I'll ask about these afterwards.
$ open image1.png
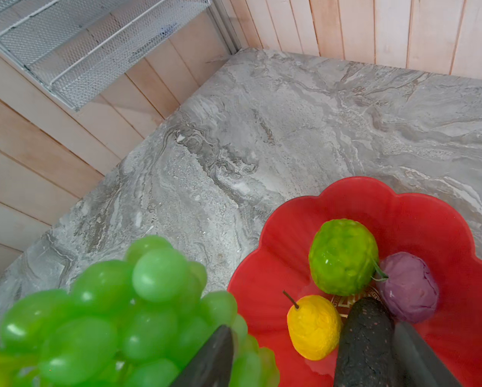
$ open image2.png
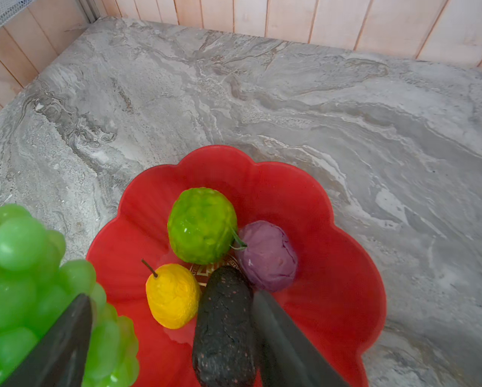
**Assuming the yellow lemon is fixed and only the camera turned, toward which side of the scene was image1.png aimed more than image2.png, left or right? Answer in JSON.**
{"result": "left"}

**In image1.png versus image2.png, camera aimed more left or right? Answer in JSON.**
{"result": "left"}

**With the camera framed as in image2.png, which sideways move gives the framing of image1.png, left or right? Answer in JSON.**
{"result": "left"}

